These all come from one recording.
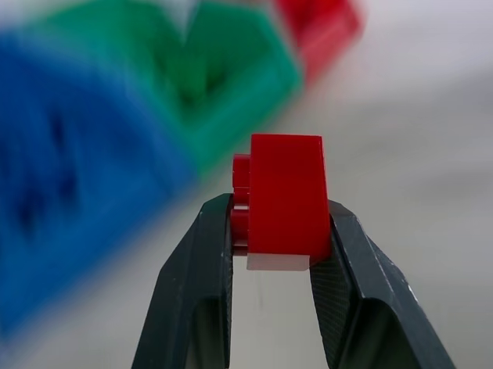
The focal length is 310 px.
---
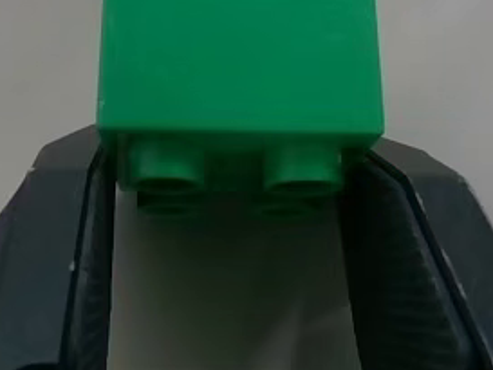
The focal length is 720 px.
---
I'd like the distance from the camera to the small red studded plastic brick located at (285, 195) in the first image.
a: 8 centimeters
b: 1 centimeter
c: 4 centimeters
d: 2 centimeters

a

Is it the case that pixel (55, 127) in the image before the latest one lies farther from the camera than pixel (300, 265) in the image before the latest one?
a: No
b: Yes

b

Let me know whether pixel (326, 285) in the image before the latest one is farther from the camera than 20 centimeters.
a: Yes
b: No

b

